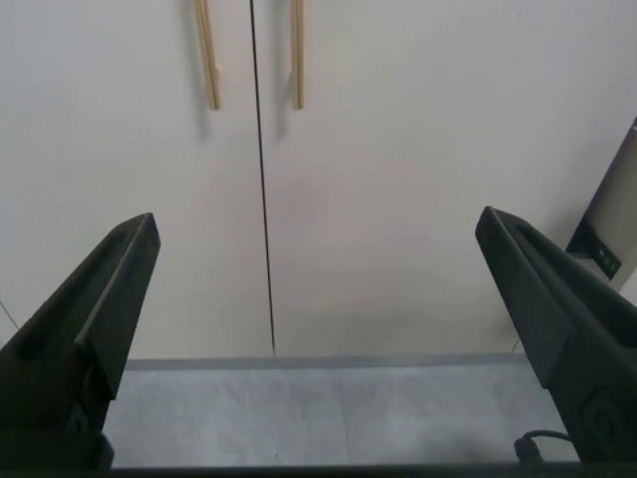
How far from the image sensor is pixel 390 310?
59.9cm

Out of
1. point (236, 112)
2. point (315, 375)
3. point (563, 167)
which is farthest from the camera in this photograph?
point (315, 375)

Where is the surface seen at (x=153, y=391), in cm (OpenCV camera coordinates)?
(-28.1, 25.8, 70.9)

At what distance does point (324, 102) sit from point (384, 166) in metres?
0.094

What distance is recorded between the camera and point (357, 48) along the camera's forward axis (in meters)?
0.367

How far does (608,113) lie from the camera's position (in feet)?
1.425

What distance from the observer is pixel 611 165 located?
0.511m

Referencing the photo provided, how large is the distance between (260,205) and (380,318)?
255 mm

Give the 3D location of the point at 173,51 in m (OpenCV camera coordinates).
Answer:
(-0.122, -0.157, 0.352)

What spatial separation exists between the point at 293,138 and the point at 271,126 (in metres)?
0.025

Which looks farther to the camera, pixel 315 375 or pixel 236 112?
pixel 315 375

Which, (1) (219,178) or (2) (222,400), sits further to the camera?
(2) (222,400)

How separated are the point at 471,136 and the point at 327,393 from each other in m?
0.477

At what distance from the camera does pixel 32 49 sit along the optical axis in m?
0.341

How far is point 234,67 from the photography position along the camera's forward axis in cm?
36.6

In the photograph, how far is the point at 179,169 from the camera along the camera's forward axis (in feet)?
1.397

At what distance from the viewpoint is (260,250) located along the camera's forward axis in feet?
1.658

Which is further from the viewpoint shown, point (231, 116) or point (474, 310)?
point (474, 310)

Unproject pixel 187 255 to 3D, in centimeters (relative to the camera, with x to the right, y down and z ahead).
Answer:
(-15.6, 1.9, 50.3)

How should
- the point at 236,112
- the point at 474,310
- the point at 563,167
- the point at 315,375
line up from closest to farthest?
the point at 236,112
the point at 563,167
the point at 474,310
the point at 315,375

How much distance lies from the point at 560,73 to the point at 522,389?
1.808 ft

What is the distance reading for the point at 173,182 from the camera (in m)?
0.436

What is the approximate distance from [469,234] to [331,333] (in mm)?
236
